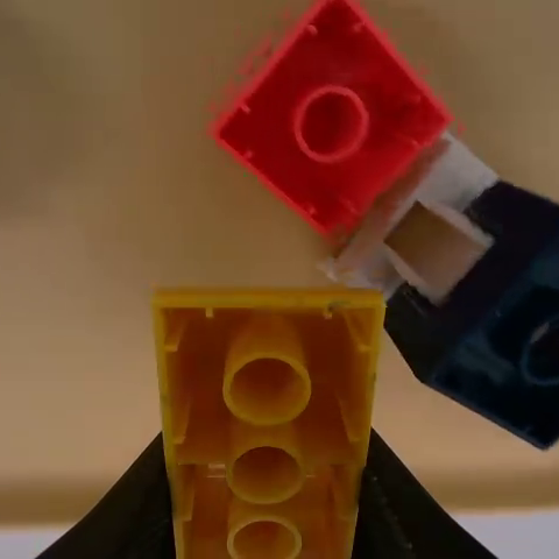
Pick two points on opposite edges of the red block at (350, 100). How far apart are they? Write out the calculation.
Actual size ~ 3.1 cm
Edges: (271, 189), (394, 51)
Apparent size = sqrt((394 - 271)**2 + (189 - 51)**2) = 185 px
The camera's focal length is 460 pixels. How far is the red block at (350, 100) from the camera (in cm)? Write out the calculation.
Depth = focal length * actual size / apparent size = 460 * 3.1 / 185 = 7.7 cm
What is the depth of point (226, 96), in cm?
9.9
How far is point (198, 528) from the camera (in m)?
0.081
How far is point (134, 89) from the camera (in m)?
0.097
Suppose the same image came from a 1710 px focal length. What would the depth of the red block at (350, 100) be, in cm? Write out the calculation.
Depth = focal length * actual size / apparent size = 1710 * 3.1 / 185 = 28.7 cm
